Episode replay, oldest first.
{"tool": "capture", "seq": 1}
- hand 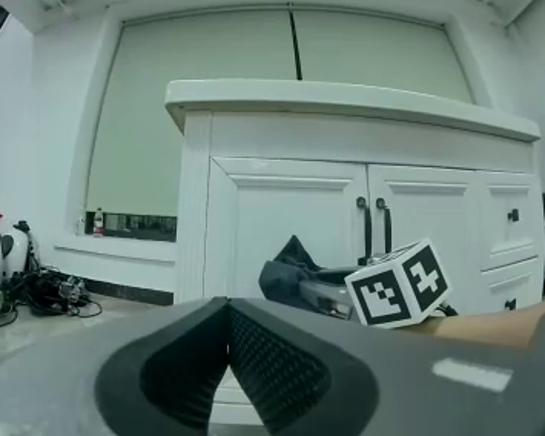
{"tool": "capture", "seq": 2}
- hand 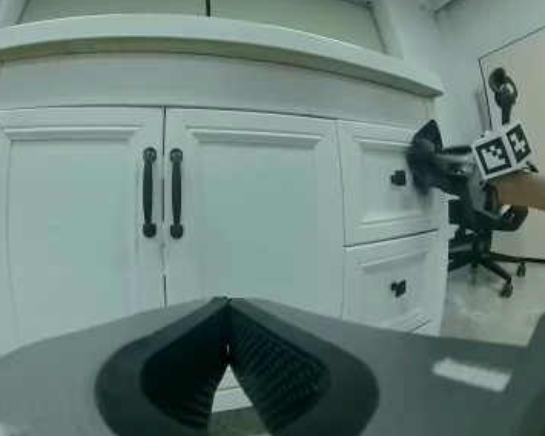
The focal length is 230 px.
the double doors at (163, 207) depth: 11.0 in
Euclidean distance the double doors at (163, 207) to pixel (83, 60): 10.1 in
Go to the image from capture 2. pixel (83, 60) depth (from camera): 8.5 in
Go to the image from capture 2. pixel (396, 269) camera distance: 18.0 in
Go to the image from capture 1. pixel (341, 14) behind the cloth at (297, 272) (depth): 52.5 in
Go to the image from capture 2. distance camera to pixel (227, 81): 12.1 in
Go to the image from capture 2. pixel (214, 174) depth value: 12.2 in
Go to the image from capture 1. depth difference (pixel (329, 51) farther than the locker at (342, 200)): 48.6 in
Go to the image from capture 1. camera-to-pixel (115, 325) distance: 2.9 in
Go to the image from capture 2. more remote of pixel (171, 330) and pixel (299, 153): pixel (299, 153)
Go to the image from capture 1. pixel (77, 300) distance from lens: 39.2 in
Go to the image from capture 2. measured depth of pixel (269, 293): 13.7 in
